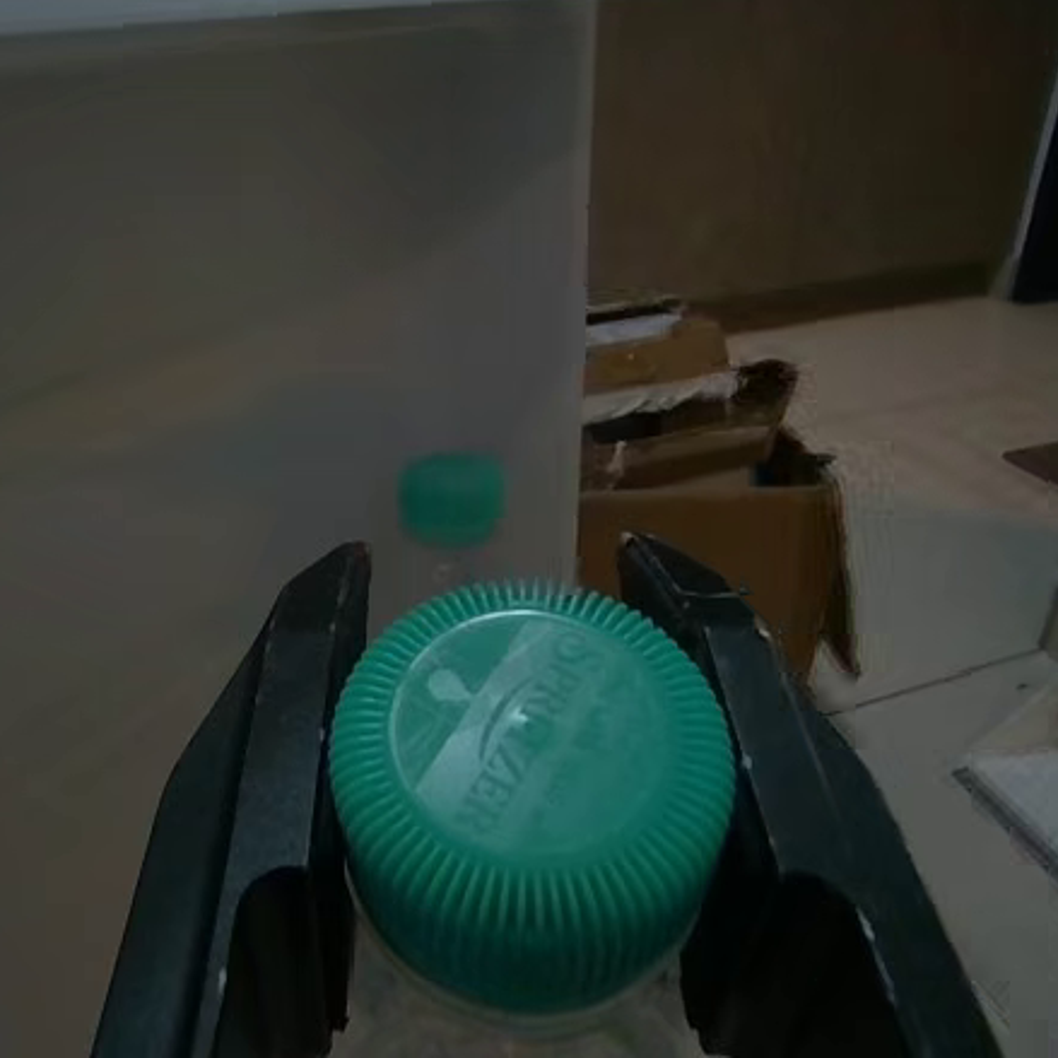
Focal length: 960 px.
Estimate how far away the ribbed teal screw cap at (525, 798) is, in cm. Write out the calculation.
Physical span ~ 2.8 cm
Endpoints: (336, 798), (731, 798)
Span in the image = 731 - 336 = 395 px
Depth = focal length * physical span / span in the image = 960 * 2.8 / 395 = 6.8 cm
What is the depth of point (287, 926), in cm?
6.6
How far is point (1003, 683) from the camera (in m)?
0.907
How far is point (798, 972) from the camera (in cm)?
6.6
